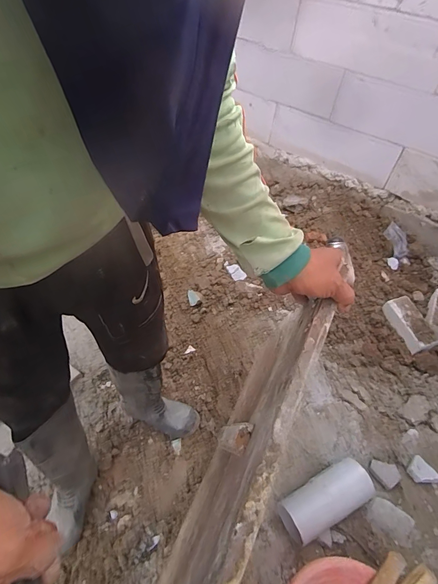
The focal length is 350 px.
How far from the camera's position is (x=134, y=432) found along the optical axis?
108.4cm

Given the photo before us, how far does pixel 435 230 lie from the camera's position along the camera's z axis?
1518mm

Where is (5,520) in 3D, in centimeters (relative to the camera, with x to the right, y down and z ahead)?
(-15.6, 16.8, 25.5)

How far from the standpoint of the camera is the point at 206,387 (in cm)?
115.5

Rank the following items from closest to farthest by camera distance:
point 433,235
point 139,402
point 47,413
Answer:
point 47,413 < point 139,402 < point 433,235

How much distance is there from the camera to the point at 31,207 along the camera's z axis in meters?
0.272

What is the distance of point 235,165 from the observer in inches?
14.78

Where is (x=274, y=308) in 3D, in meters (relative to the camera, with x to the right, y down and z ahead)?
(0.190, 0.057, 1.185)

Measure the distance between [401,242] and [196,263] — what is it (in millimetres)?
931

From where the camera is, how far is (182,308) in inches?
51.96

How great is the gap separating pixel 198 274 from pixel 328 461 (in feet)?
2.495

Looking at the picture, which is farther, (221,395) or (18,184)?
(221,395)

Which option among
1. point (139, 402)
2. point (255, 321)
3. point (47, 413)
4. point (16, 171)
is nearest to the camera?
point (16, 171)

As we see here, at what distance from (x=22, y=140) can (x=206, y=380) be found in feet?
3.372

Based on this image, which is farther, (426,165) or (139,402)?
(426,165)

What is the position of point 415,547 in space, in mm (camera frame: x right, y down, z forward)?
(431, 562, 763)

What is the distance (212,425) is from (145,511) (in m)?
0.282

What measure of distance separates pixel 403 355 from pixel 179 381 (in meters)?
0.789

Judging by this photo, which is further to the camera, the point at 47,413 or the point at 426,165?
the point at 426,165

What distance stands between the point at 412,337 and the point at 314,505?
2.432 feet

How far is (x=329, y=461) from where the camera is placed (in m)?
0.841

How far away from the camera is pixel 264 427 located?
397mm

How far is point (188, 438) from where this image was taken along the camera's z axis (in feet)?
3.437
